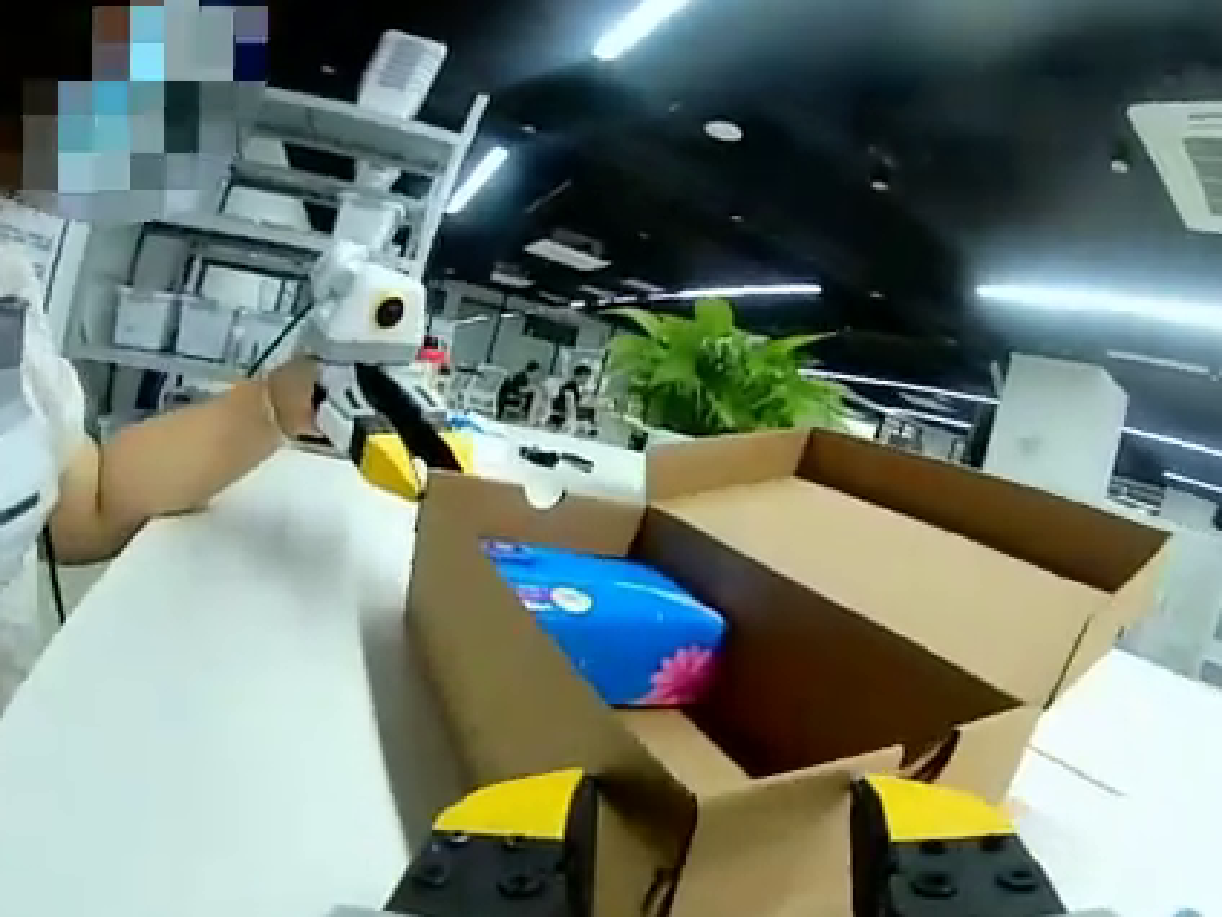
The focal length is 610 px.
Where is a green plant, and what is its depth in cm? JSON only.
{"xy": [698, 373], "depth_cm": 82.8}
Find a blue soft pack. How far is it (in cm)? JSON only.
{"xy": [629, 627], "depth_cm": 29.2}
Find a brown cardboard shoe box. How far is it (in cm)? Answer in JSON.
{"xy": [912, 598], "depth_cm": 28.5}
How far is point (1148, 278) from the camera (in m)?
2.788
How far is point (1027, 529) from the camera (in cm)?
33.5
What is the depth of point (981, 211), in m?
3.052
